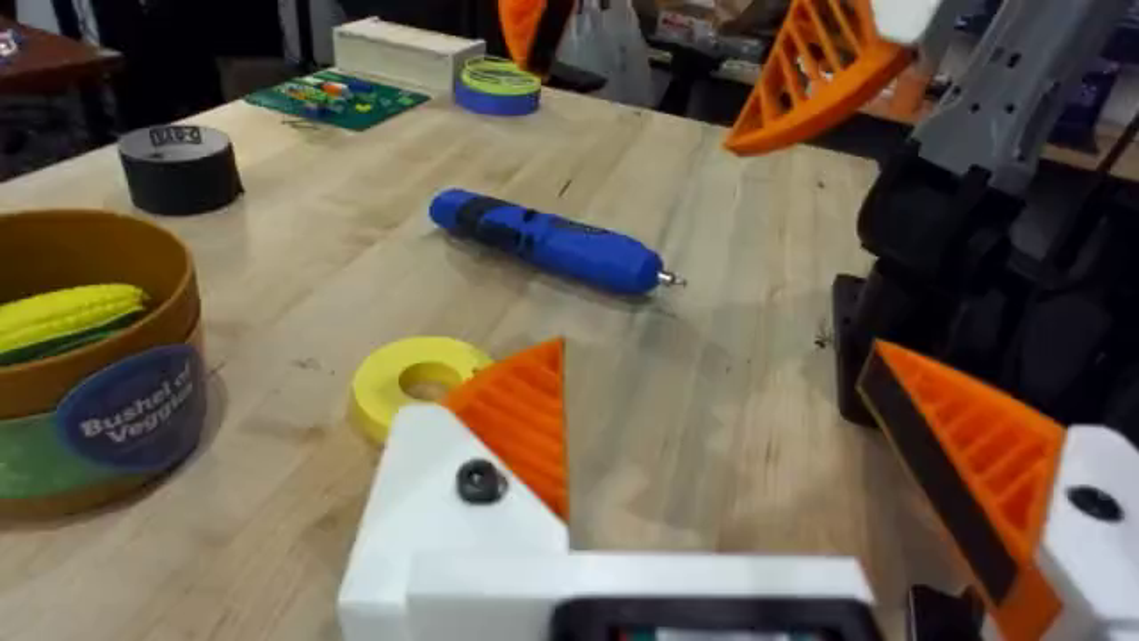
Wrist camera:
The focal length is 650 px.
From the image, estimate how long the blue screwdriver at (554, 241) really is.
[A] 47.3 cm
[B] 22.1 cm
B
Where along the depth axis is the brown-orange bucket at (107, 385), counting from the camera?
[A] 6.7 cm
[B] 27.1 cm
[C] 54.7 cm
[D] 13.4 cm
B
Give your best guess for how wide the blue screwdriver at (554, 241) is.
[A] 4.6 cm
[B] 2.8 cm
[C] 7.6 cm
A
